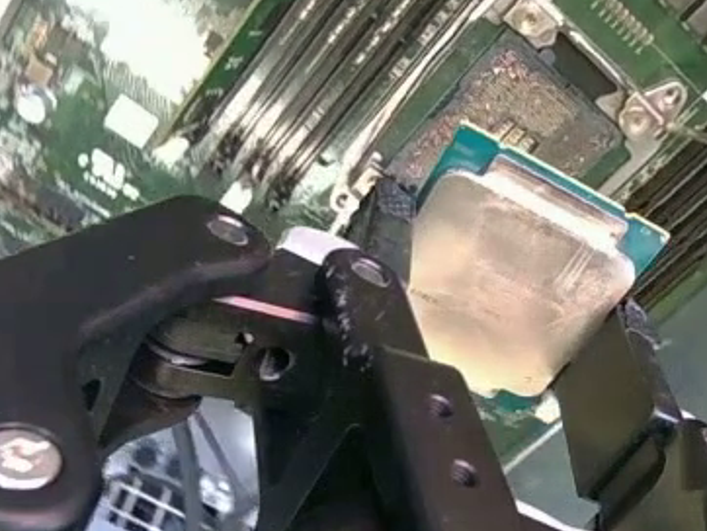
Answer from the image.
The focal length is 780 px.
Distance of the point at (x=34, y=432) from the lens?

0.066 m.

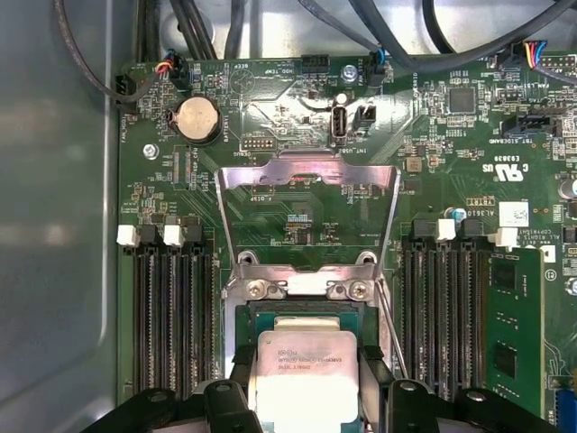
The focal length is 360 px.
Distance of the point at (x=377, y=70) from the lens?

0.154 m.

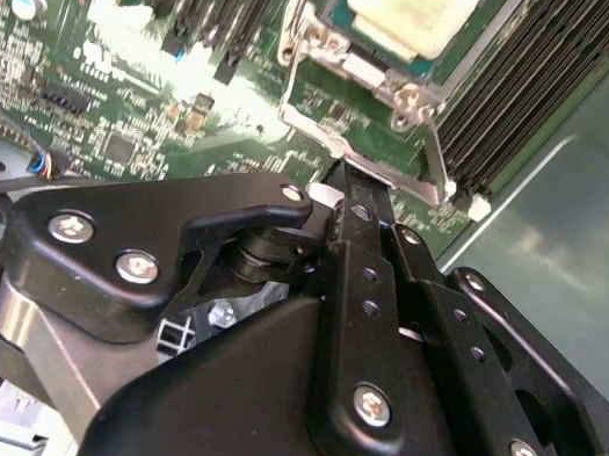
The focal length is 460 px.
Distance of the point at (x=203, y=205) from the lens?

0.093 m.

